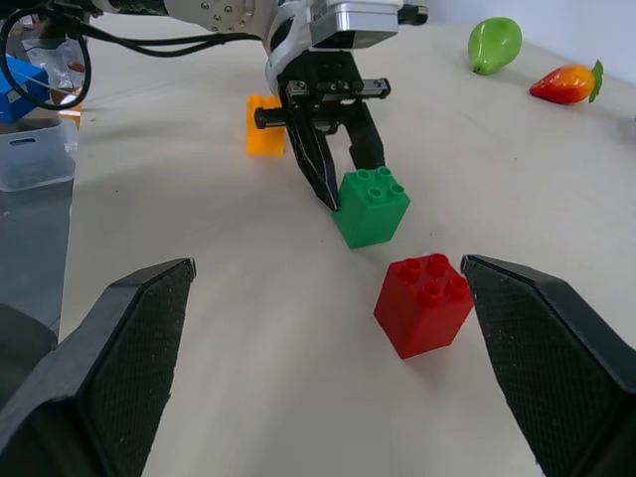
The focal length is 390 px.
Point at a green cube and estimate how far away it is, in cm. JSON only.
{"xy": [374, 203], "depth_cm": 23.1}
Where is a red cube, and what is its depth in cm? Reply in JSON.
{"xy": [424, 302], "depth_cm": 17.0}
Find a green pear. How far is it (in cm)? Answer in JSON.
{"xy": [495, 39], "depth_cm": 57.1}
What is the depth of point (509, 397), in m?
0.08
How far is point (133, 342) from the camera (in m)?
0.07
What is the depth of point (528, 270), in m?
0.08
